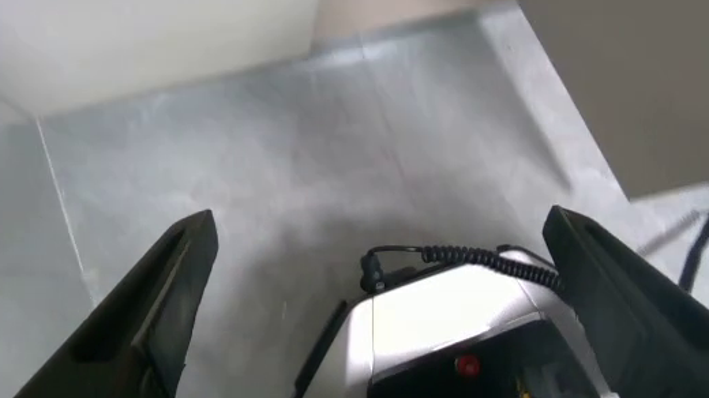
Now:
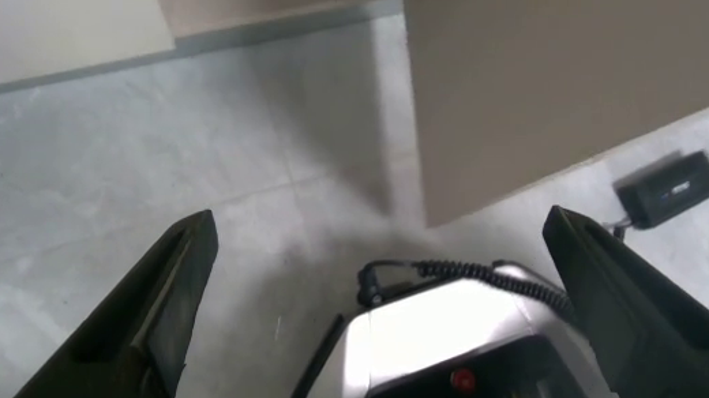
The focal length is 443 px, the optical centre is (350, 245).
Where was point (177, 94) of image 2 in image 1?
[295, 95]
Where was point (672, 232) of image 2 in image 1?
out of view
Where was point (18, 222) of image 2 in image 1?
[152, 224]
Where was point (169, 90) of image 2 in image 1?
[287, 91]
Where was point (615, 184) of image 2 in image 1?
hidden
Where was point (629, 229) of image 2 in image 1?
out of view
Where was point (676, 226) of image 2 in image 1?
out of view
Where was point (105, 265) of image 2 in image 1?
[236, 264]
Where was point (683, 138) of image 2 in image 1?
out of view
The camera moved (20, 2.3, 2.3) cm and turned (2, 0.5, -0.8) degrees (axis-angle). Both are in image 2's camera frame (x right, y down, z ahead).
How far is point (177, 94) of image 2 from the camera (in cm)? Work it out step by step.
In image 1: (295, 95)
Lens distortion: small
Without the rotation = (295, 95) rotated by (-2, -0.5, 0.8) degrees = (294, 111)
Disparity in x = 294 - 177 = 117 px
Pixels from centre = 294 - 350 = -56 px
Depth = (focal length · move right - pixels from centre · move ahead) / disparity = (443 · 20 - (-56) · 2.3) / 117 = (8860 - (-128.8)) / 117 = 8988.8 / 117 = 76.8 cm
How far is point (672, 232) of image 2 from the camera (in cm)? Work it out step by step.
In image 1: out of view, so can't triangulate
Estimated depth ≈ 91.9 cm
